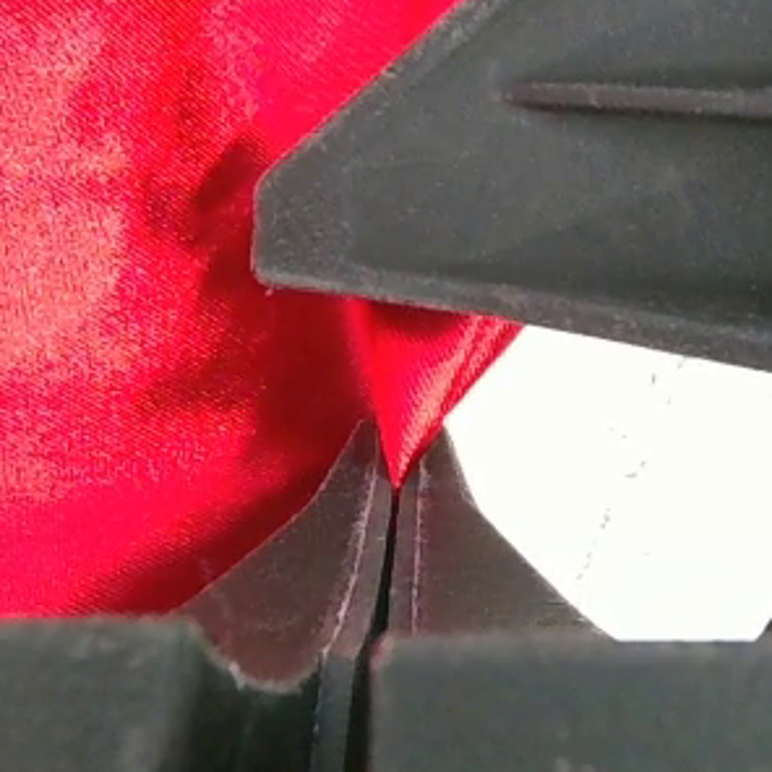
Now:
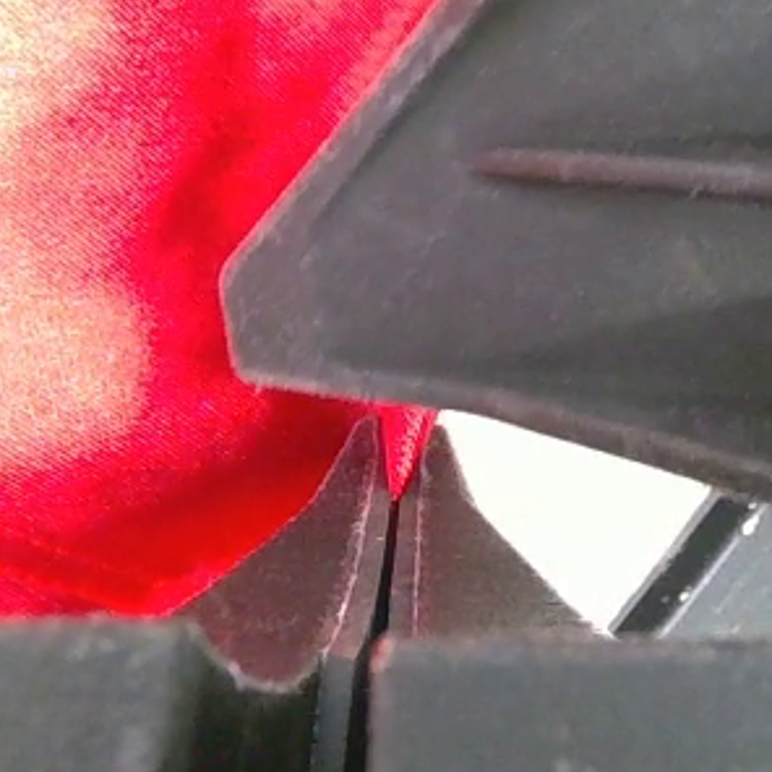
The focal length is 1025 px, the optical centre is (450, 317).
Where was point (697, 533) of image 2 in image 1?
out of view
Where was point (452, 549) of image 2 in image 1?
on the gripper
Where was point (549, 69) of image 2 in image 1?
moved
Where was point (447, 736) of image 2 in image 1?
on the gripper
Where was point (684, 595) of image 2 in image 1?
out of view
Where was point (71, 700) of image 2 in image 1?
on the gripper
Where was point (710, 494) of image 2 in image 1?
out of view
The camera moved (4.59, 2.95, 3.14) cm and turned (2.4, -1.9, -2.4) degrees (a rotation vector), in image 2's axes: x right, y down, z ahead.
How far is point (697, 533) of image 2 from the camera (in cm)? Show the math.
In image 1: out of view, so can't triangulate
Estimated depth ~ 22.0 cm
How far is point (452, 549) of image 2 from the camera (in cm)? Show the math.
In image 1: it moves with the camera, so can't triangulate
Estimated depth ~ 9.5 cm
